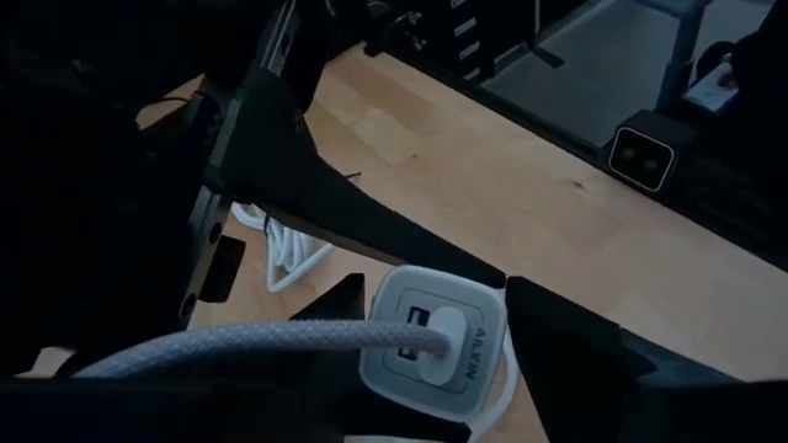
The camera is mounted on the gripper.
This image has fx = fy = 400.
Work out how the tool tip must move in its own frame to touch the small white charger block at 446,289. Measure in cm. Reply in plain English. 0.1 centimeters to the right, 1.2 centimeters up and 1.9 centimeters back, gripper frame.
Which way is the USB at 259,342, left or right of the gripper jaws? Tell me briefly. Left for the USB at 259,342.
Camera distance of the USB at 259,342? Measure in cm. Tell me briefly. About 6.1 centimeters.
